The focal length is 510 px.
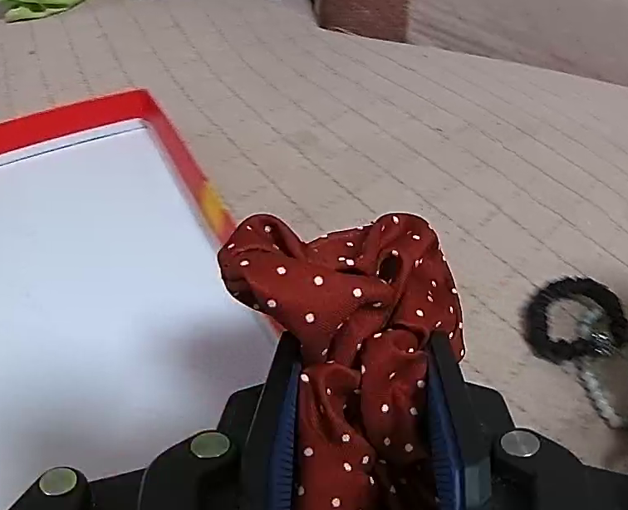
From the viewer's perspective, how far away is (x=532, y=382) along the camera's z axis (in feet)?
0.705

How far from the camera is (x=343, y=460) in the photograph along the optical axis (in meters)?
0.090

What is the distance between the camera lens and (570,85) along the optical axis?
0.467m

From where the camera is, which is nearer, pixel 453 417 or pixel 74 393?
pixel 453 417

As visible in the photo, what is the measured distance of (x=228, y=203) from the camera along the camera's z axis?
11.46 inches

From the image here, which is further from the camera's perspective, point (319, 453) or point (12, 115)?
point (12, 115)

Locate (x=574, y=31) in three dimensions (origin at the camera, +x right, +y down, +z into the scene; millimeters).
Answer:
(299, -258, 494)

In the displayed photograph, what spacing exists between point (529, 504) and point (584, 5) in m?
0.592

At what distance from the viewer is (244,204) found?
291 mm

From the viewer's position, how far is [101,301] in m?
0.221

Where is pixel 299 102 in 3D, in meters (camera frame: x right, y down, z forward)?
(-0.012, -0.118, 0.384)

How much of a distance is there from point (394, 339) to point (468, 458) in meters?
0.038

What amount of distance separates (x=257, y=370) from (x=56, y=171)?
185 mm

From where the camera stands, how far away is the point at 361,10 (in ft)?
1.719

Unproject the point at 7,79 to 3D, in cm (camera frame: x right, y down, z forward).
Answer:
(-28.4, -15.1, 38.5)

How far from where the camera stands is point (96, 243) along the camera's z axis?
247mm

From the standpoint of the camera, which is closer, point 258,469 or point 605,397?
point 258,469

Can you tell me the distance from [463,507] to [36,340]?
19.9 cm

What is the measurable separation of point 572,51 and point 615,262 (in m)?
0.358

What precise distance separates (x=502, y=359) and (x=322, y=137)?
19.9 cm

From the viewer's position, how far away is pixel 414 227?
136 millimetres

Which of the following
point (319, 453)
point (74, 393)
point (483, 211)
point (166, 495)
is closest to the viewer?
point (166, 495)

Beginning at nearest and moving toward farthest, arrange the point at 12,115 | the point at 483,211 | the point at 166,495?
the point at 166,495
the point at 483,211
the point at 12,115
